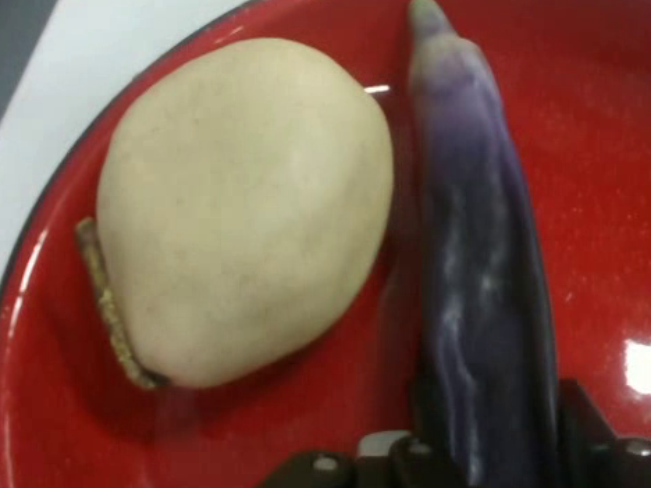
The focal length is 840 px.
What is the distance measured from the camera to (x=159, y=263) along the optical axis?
0.195m

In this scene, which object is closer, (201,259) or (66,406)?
(201,259)

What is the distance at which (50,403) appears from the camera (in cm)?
22.1

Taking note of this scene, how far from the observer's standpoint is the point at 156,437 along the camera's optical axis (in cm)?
23.0

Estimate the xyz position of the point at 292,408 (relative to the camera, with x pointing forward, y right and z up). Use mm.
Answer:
(230, -9, -45)

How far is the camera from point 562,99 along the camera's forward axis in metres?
0.261

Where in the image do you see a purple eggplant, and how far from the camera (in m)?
[472,218], 0.183 m

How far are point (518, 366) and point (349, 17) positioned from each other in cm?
13.5

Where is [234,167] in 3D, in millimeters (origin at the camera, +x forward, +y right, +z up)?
(195, -21, 18)

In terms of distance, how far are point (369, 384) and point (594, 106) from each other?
11.1 centimetres

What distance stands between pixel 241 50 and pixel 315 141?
33 millimetres

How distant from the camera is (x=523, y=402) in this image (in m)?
0.165

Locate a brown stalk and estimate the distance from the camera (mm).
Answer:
(111, 309), 204 mm

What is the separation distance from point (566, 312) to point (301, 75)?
99mm

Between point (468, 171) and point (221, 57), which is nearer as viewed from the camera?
point (468, 171)

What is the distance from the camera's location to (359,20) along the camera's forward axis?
261 millimetres

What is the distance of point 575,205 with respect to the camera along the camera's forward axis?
0.247 metres

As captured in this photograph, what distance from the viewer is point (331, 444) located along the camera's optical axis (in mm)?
224
